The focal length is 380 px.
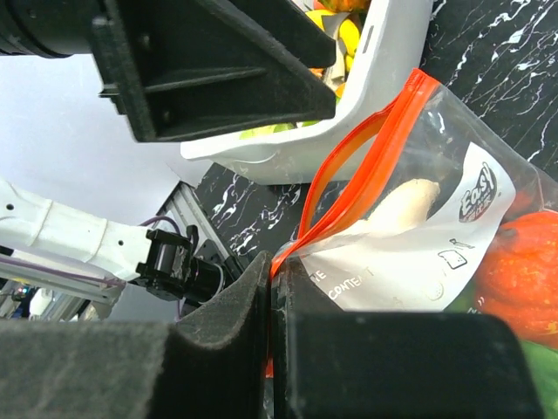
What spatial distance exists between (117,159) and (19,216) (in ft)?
1.20

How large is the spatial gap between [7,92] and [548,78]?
2.505 ft

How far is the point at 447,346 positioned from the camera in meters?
0.03

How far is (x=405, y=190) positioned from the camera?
0.13m

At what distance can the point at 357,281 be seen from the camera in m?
0.13

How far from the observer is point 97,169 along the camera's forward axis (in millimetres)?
750

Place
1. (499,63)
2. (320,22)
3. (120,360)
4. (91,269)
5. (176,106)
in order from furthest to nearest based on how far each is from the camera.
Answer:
1. (91,269)
2. (320,22)
3. (499,63)
4. (176,106)
5. (120,360)

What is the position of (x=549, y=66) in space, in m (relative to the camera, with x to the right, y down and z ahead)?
(0.287, -0.151, 0.386)

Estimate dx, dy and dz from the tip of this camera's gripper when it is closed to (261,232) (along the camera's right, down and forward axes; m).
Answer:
(-0.024, 0.017, 0.442)

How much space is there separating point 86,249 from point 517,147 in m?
0.49

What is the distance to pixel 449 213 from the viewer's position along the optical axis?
136 mm

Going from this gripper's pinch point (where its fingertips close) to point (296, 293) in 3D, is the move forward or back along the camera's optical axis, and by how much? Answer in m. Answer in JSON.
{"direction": "back", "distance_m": 0.052}

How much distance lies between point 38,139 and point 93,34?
2.096ft

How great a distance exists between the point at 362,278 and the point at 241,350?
2.64 inches

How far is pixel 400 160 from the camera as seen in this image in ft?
0.44

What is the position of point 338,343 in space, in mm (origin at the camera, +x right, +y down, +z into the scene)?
(5, 11, 32)

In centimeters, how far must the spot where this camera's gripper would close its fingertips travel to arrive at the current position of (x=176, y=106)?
7.9

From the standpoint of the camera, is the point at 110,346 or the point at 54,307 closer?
the point at 110,346

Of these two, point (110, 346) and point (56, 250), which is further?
point (56, 250)

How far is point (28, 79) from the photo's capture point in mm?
631

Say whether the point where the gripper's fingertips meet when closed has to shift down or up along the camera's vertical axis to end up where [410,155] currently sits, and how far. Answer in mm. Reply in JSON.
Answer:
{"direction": "up", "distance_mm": 38}

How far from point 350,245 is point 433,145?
48mm

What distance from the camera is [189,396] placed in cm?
4.6

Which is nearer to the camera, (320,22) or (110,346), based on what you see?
(110,346)

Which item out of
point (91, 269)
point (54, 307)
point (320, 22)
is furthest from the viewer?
point (54, 307)

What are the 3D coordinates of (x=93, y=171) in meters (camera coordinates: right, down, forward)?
(-0.360, -0.074, 0.749)

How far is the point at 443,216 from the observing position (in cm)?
13.5
